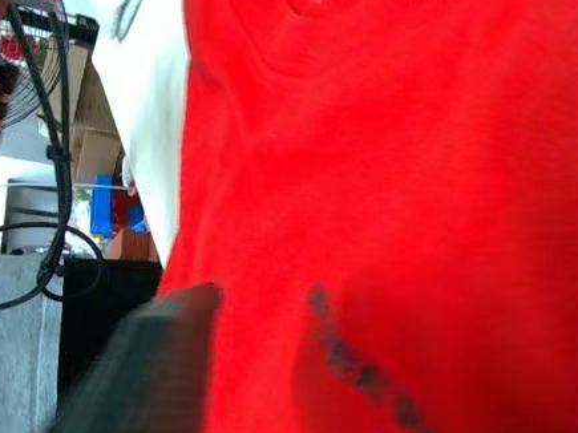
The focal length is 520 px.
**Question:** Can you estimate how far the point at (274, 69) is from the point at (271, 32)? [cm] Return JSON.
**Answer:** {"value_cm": 1.8}

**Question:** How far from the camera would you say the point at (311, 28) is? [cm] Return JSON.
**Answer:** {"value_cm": 18.2}

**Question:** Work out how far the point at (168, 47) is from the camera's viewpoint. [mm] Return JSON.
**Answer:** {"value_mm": 374}

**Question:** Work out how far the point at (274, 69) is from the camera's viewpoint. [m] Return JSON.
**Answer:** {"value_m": 0.205}

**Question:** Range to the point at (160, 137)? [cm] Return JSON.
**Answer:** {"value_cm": 36.5}

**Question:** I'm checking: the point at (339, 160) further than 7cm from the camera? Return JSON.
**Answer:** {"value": true}

